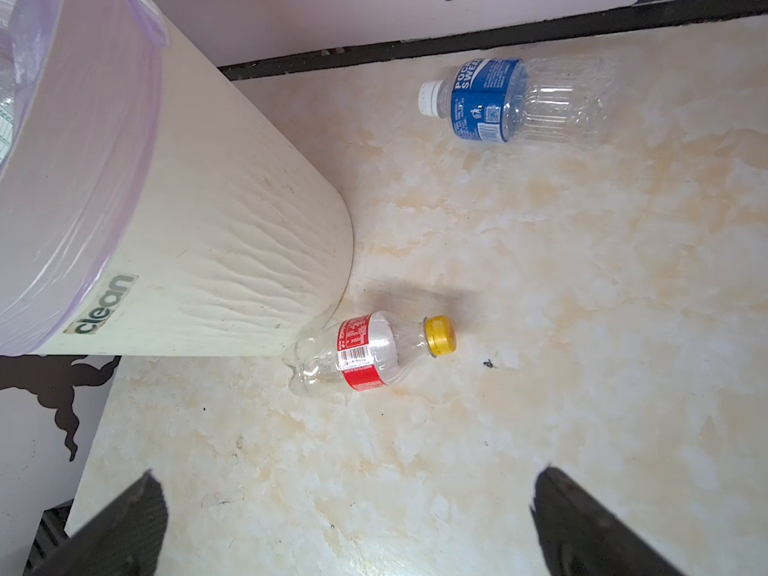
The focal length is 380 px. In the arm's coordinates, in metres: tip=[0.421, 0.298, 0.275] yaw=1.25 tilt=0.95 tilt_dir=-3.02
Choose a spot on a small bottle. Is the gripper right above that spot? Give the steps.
Small bottle: at (361, 353)
Going straight down, the gripper lands at: (511, 444)
Gap right in the picture ~ -0.099 m
Gap up in the picture ~ 0.067 m
Picture right, in the arm's axes = (cos(yaw), sin(yaw)) = (cos(1.25), sin(1.25)) = (0.315, 0.949)
Picture up, in the arm's axes = (-sin(yaw), cos(yaw)) = (-0.949, 0.315)
Move = gap right * picture right + gap up * picture up = -0.099 * (0.315, 0.949) + 0.067 * (-0.949, 0.315) = (-0.095, -0.073) m
New position = tip + move = (0.421, 0.298) + (-0.095, -0.073) = (0.326, 0.225) m
Distance to move = sqrt((-0.095)**2 + (-0.073)**2) = 0.120 m
Lined up (within 0.02 m)? 0.120 >= 0.02, so no
